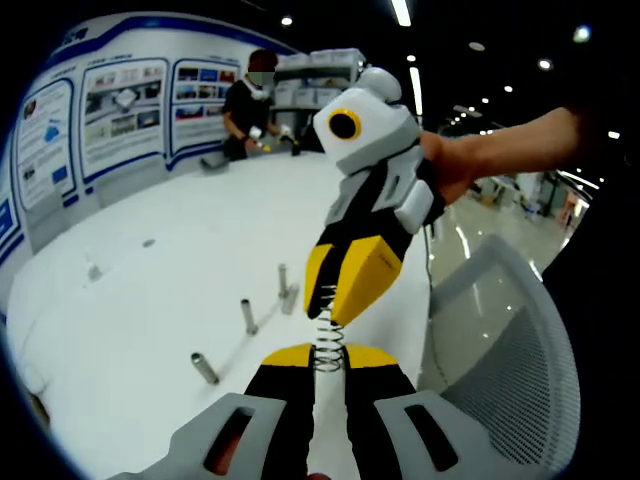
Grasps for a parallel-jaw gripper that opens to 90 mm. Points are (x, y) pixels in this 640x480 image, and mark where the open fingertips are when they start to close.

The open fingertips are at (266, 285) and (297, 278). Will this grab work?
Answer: Yes

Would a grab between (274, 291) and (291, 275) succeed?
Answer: Yes

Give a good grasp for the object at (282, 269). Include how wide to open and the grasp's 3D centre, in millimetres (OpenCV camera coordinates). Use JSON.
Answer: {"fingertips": [[273, 290], [291, 275]], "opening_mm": 43, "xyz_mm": [-59, 56, 304]}

